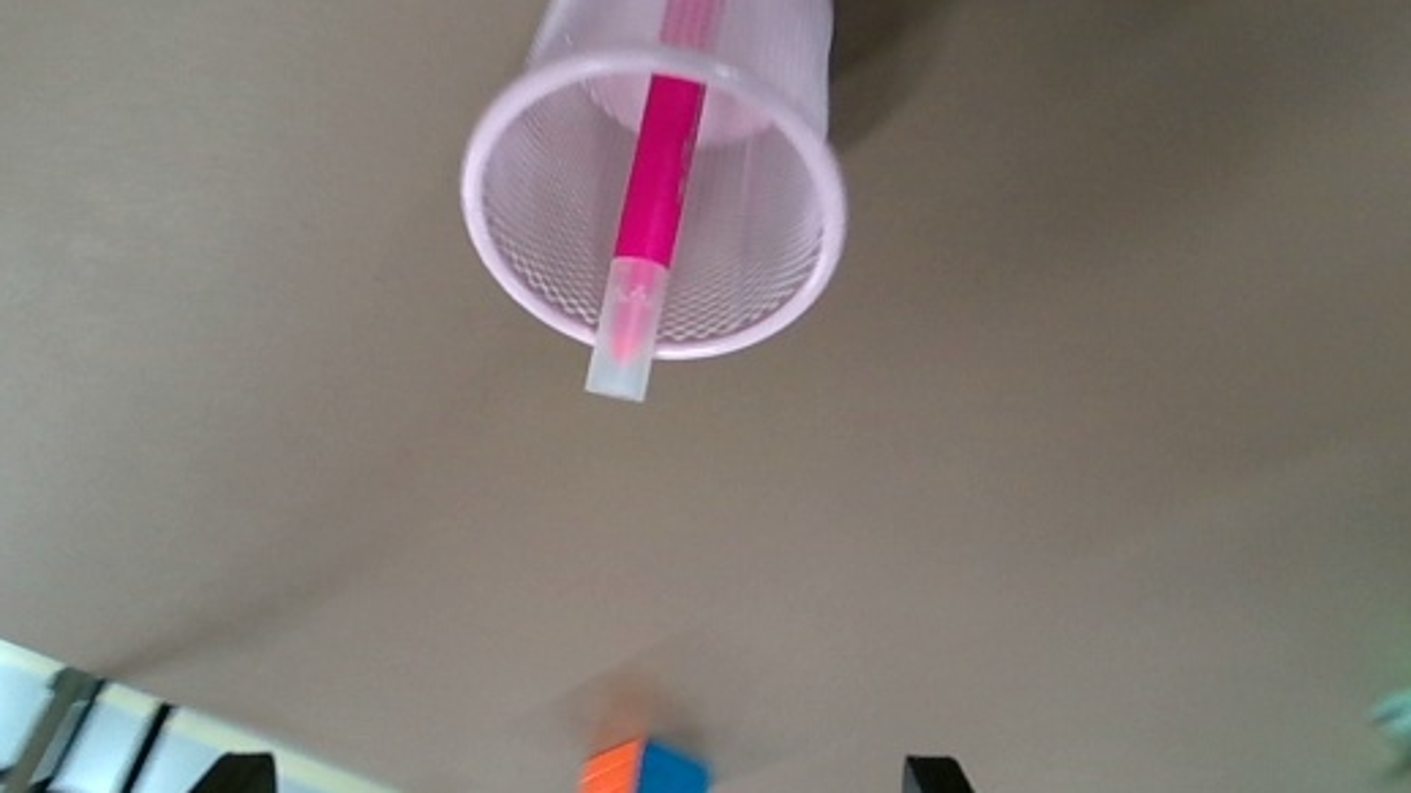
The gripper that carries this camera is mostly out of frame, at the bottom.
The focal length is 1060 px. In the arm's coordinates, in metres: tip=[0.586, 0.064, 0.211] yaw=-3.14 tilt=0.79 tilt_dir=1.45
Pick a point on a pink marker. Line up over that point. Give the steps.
Pink marker: at (663, 164)
Going straight down, the gripper lands at: (689, 152)
Offset right in the picture ≈ -0.007 m
Offset up in the picture ≈ -0.001 m
Picture right, in the arm's axes = (cos(yaw), sin(yaw)) = (cos(-3.14), sin(-3.14)) = (-1.000, -0.002)
Picture up, in the arm's axes = (-sin(yaw), cos(yaw)) = (0.002, -1.000)
Move = offset right * picture right + offset up * picture up = -0.007 * (-1.000, -0.002) + (-0.001) * (0.002, -1.000) = (0.007, 0.001) m
Goal = tip + move = (0.586, 0.064) + (0.007, 0.001) = (0.593, 0.065) m
Length of the move = sqrt(0.007^2 + 0.001^2) = 0.007 m
Lined up before moving (within 0.02 m)? 0.007 < 0.02, so yes
